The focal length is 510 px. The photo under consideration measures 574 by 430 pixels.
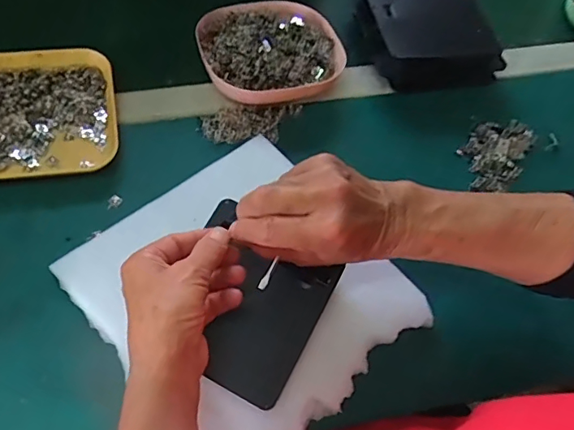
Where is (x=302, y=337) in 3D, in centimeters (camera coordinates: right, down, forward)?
(1.0, 9.5, 39.7)

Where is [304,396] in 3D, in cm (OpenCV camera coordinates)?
(1.1, 13.5, 37.7)

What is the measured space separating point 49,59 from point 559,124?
19.64 inches

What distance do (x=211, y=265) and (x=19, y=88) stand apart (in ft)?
0.948

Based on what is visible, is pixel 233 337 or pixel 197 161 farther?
pixel 197 161

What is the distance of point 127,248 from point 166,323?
0.135 metres

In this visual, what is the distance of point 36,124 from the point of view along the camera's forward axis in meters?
0.447

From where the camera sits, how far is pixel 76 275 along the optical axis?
37.9cm

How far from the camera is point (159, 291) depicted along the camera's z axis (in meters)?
0.296

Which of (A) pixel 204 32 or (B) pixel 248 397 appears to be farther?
(A) pixel 204 32

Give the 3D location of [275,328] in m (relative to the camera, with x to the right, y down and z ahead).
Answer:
(-0.011, 0.088, 0.393)

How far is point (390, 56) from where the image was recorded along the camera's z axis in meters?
0.529

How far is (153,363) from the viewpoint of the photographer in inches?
10.83

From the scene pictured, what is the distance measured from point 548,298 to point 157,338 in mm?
294

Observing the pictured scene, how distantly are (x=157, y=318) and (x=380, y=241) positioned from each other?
164 mm

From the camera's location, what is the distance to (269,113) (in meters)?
0.500

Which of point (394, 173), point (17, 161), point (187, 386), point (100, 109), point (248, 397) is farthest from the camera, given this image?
point (394, 173)

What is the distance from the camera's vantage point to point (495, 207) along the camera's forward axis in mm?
392

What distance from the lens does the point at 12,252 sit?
379 millimetres

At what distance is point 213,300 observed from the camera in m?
0.360

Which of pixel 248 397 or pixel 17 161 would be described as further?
pixel 17 161

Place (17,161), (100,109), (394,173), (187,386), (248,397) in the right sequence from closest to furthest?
(187,386)
(248,397)
(17,161)
(100,109)
(394,173)

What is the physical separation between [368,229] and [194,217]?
5.93 inches
